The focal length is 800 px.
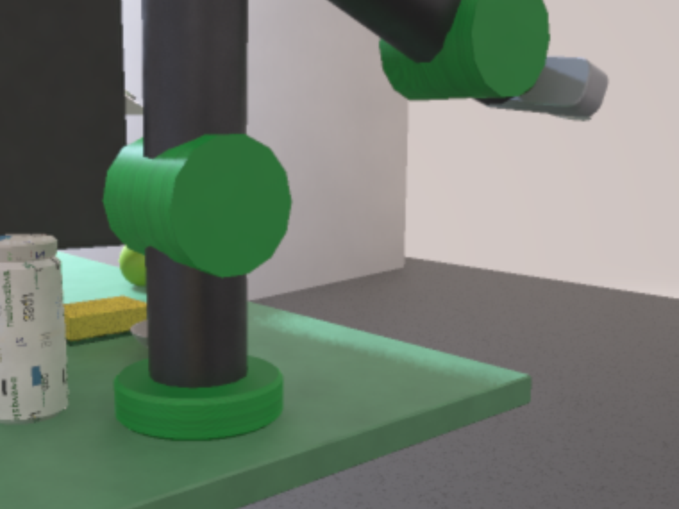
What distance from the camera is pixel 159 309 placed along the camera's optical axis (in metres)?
0.633

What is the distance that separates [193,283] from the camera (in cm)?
62.1

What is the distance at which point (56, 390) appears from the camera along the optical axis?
650 millimetres

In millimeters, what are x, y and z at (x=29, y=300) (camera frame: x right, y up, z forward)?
(-248, -37, 623)

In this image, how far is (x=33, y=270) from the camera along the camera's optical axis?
0.622 m

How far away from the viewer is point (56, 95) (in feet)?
3.566

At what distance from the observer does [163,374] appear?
64.0 centimetres

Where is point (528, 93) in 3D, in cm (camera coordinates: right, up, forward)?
(19.7, 16.9, 87.4)

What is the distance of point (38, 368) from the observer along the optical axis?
634 millimetres

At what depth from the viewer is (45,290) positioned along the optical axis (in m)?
0.633

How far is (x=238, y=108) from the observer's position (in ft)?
2.048
